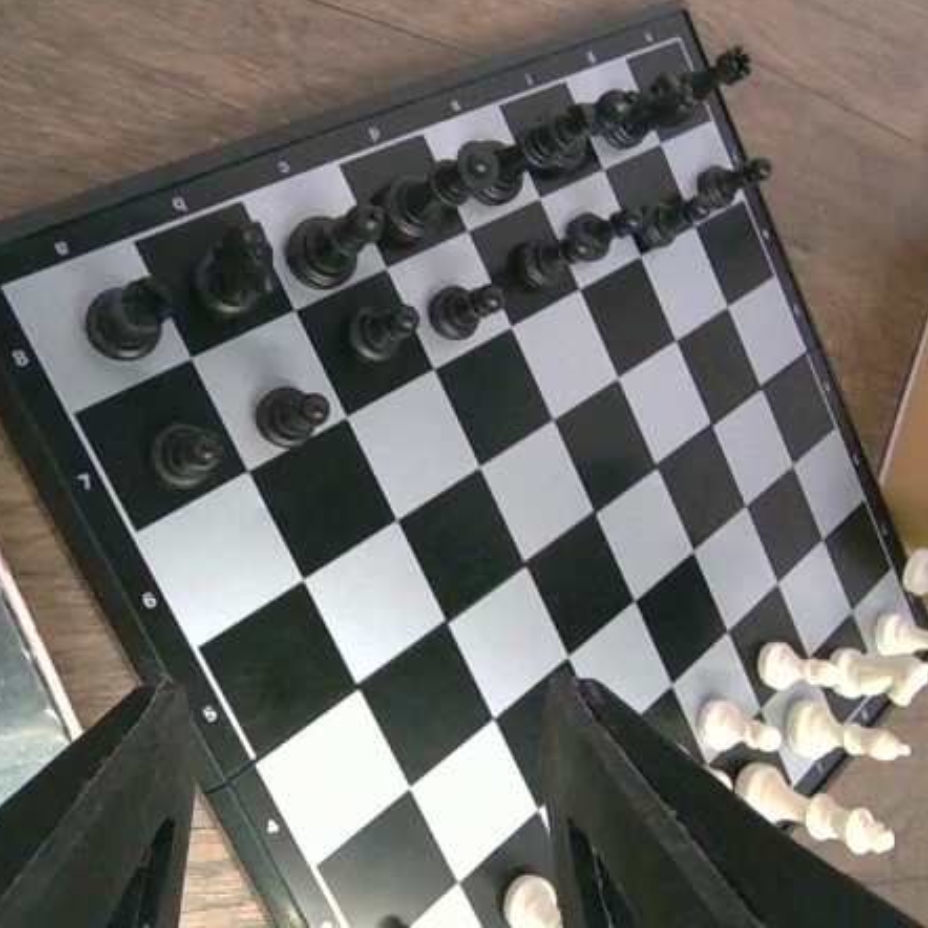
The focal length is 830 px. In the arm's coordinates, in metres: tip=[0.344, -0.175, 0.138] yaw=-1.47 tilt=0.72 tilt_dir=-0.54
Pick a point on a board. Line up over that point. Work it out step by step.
Board: pixel (616, 488)
Going straight down, the gripper lands at: (148, 633)
Error right in the picture ≈ 0.148 m
Error up in the picture ≈ 0.037 m
Picture right, in the arm's axes = (cos(yaw), sin(yaw)) = (cos(-1.47), sin(-1.47)) = (0.101, -0.995)
Picture up, in the arm's axes = (-sin(yaw), cos(yaw)) = (0.995, 0.101)
Move = error right × picture right + error up × picture up = 0.148 × (0.101, -0.995) + 0.037 × (0.995, 0.101) = (0.052, -0.144) m
New position = tip + move = (0.344, -0.175) + (0.052, -0.144) = (0.396, -0.319) m
Length of the move = √(0.052² + (-0.144)²) = 0.153 m
Lined up before the move (within 0.02 m)? 0.153 ≥ 0.02, so no
